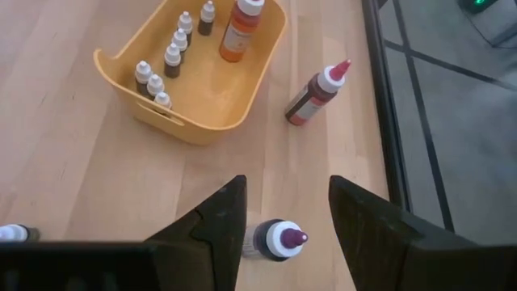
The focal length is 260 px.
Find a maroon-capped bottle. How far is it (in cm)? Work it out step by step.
Pixel: (317, 92)
Opposite edges: (309, 81), (329, 101)
Size in pixels = sqrt((329 - 309)^2 + (101 - 81)^2) = 28 px
Actual size: about 3.3 cm
Distance = focal length * actual size / size in pixels = 260 * 3.3 / 28 = 30.6 cm
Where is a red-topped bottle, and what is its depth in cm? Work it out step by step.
Pixel: (241, 29)
Opposite edges: (228, 24), (253, 33)
Size in pixels = sqrt((253 - 228)^2 + (33 - 24)^2) = 27 px
Actual size: about 3.2 cm
Distance = focal length * actual size / size in pixels = 260 * 3.2 / 27 = 30.8 cm
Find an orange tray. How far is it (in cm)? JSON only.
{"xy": [121, 74], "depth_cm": 27.1}
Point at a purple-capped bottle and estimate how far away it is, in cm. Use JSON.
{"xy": [277, 241], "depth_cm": 20.5}
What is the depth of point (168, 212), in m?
0.271
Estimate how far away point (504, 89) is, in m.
2.283
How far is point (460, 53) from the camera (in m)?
2.277
